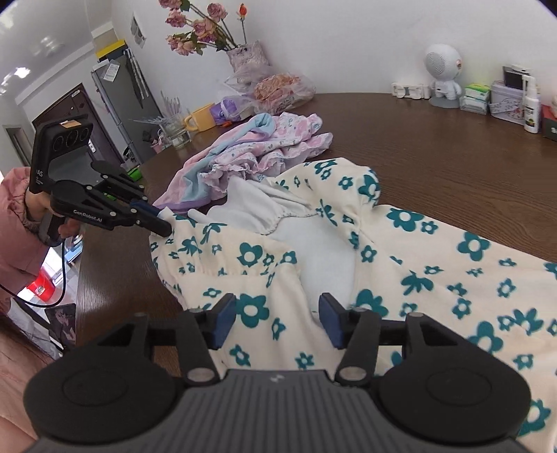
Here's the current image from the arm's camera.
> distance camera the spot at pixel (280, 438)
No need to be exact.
around 4 cm
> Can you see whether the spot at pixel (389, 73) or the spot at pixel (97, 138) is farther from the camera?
the spot at pixel (97, 138)
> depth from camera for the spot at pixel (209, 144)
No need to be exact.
around 66 cm
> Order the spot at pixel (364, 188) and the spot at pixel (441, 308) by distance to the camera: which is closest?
the spot at pixel (441, 308)
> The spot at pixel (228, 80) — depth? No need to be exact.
around 75 cm
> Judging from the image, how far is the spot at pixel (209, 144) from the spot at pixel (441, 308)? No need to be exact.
around 66 cm
